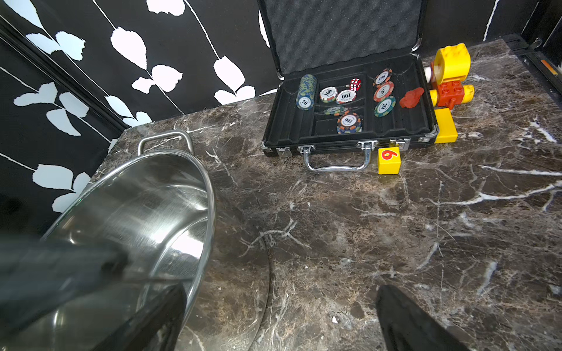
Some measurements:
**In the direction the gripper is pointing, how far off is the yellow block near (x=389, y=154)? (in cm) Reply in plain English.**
In the gripper's forward direction, the gap from the tips to the yellow block near (x=389, y=154) measures 21.4 cm.

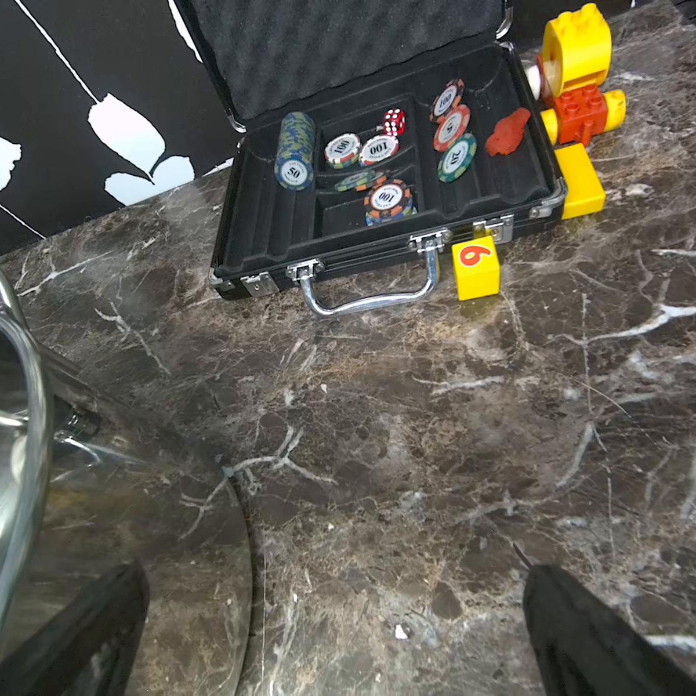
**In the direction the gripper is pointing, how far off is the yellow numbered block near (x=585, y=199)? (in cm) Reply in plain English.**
In the gripper's forward direction, the gap from the tips to the yellow numbered block near (x=585, y=199) measures 22.6 cm.

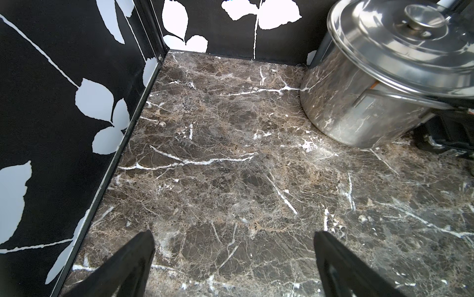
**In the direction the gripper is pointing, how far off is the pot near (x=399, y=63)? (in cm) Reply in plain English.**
In the gripper's forward direction, the gap from the tips to the pot near (x=399, y=63) measures 19.8 cm.

